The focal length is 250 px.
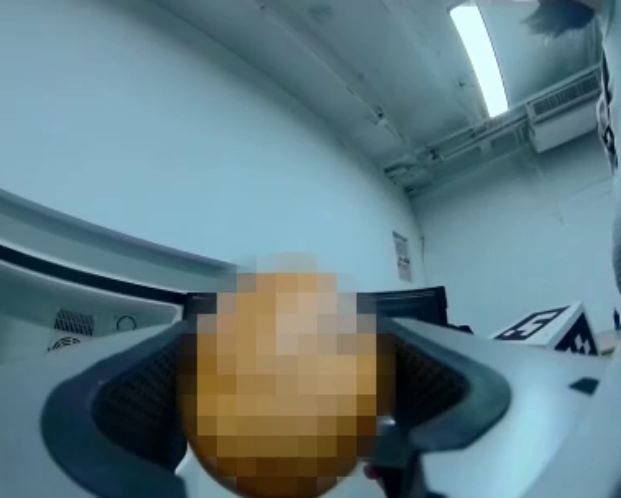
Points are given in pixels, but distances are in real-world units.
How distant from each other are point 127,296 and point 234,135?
4.178 feet

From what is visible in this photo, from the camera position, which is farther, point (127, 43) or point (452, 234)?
point (452, 234)

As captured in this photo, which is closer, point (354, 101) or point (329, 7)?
point (329, 7)

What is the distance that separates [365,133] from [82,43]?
247.1 cm

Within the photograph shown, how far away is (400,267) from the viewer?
2.597m

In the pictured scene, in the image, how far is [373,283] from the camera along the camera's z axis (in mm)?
2151

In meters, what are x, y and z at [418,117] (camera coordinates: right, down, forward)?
(1.201, -1.363, 2.351)

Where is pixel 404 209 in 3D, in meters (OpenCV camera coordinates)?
(1.218, -0.476, 3.097)

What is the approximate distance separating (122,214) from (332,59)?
6.132 ft

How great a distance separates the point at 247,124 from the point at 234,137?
18.3cm

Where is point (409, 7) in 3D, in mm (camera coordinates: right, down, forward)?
(839, -1780, 1300)

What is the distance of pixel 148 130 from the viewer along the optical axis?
96.9cm

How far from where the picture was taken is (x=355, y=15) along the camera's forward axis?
139.4cm

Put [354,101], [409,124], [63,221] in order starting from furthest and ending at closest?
[409,124] > [354,101] > [63,221]

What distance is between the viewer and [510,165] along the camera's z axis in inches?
98.48

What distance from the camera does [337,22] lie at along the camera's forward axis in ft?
4.731

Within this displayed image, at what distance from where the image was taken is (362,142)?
2490 mm

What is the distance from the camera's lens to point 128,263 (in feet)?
2.914

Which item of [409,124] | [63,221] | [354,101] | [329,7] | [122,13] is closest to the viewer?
[63,221]

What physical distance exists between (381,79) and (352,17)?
0.670 m

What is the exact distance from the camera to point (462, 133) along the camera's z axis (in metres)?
2.452

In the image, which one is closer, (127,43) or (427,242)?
(127,43)

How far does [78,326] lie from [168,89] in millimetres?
1281
